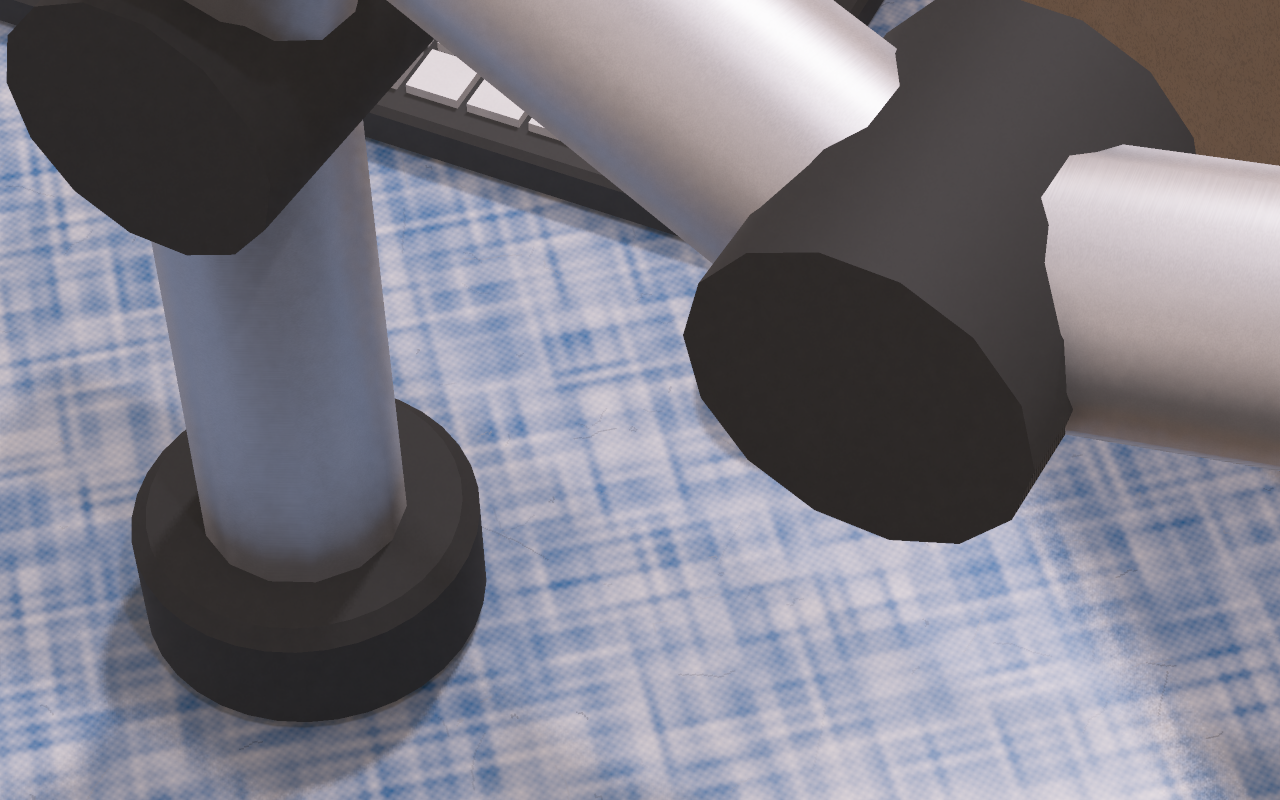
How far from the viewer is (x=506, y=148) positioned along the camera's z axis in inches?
35.17

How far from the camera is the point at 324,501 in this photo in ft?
2.449

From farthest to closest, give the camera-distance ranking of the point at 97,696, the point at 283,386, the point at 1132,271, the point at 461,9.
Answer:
1. the point at 97,696
2. the point at 283,386
3. the point at 461,9
4. the point at 1132,271

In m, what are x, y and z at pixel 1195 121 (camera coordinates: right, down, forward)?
(0.139, -0.070, 0.817)

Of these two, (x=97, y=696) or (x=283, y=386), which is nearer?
(x=283, y=386)

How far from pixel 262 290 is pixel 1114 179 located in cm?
22.8

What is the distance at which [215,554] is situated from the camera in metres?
0.772

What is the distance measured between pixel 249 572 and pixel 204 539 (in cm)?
1.5

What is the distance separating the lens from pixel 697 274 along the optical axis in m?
0.878

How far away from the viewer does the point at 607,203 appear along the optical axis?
0.889m

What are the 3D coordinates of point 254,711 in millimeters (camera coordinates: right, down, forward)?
(-92, 74, 777)

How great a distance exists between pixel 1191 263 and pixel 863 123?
0.197 feet

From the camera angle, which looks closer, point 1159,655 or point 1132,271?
point 1132,271

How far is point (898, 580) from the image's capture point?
0.807 meters

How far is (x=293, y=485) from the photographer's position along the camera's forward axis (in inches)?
29.11

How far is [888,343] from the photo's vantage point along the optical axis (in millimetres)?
519

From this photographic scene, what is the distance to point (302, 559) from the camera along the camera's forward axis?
2.491 ft

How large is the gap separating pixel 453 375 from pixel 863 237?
1.155 ft

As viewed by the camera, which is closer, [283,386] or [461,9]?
[461,9]

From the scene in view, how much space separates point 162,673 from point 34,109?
7.10 inches

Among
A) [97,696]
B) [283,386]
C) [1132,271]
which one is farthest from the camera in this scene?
[97,696]

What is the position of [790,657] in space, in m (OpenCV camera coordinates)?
(0.036, 0.062, 0.792)

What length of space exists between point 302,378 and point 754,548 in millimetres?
149
